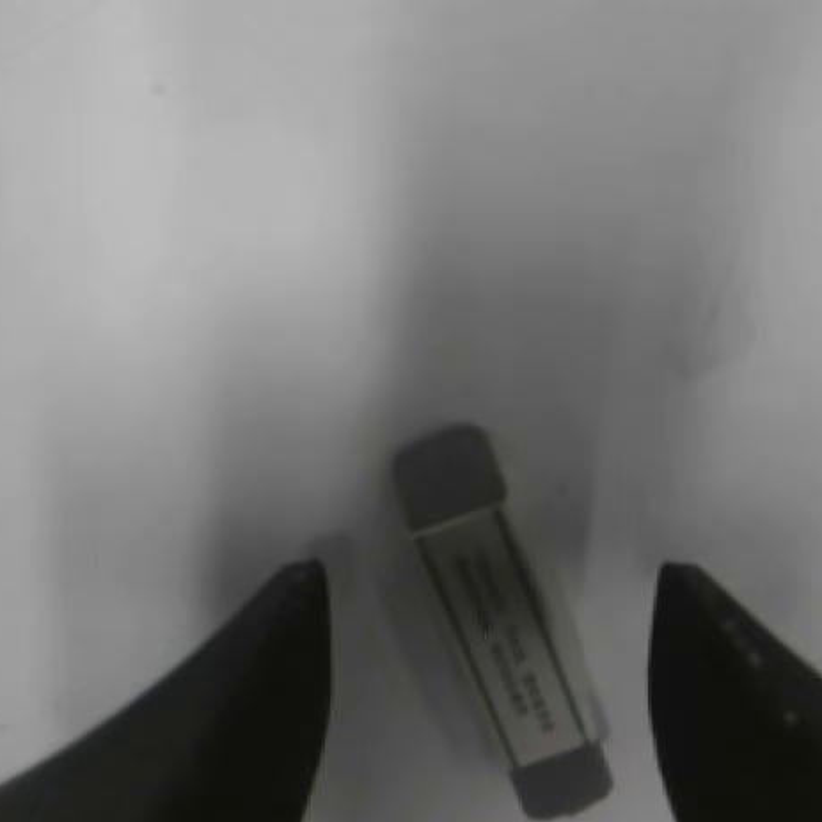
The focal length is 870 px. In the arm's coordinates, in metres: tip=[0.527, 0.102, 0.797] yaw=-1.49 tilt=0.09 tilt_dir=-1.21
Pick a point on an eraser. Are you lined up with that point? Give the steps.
Eraser: pixel (499, 622)
Where the gripper would land: (481, 602)
Offset right in the image ≈ 0.003 m
Offset up in the image ≈ -0.003 m
Image right, in the arm's axes = (cos(yaw), sin(yaw)) = (cos(-1.49), sin(-1.49)) = (0.081, -0.997)
Image up, in the arm's axes = (-sin(yaw), cos(yaw)) = (0.997, 0.081)
Move = offset right × image right + offset up × image up = 0.003 × (0.081, -0.997) + (-0.003) × (0.997, 0.081) = (-0.003, -0.003) m
Target = tip + move = (0.527, 0.102) + (-0.003, -0.003) = (0.524, 0.099) m
Length of the move = √((-0.003)² + (-0.003)²) = 0.004 m
Lined up (within 0.02 m)? 0.004 < 0.02, so yes
